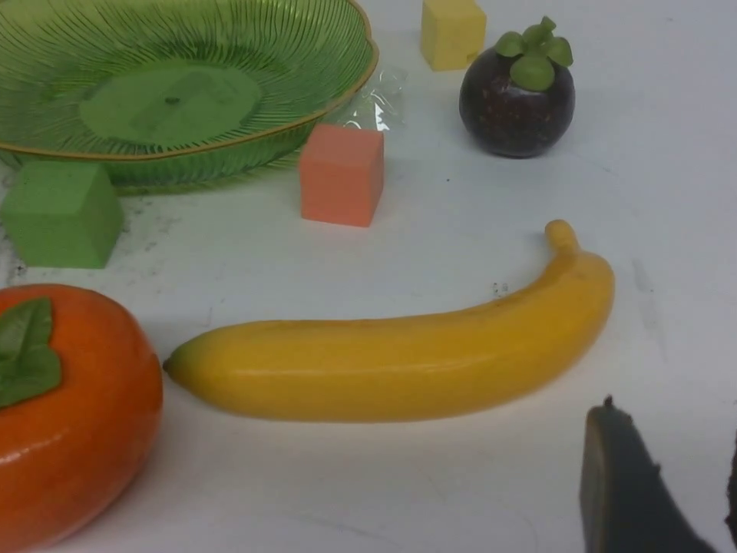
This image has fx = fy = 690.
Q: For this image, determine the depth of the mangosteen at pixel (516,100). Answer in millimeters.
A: 371
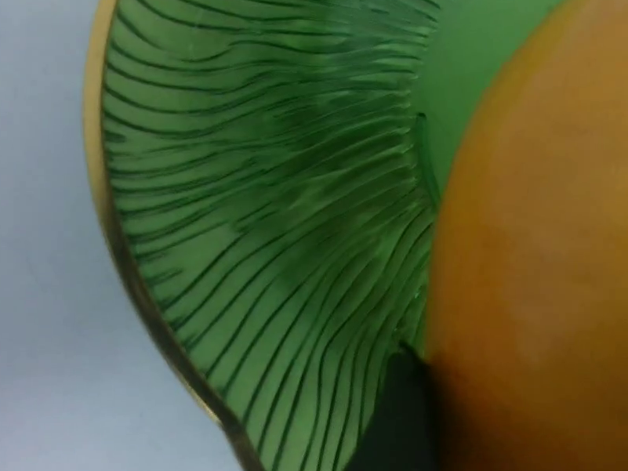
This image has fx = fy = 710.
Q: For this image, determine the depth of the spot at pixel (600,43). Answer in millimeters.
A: 83
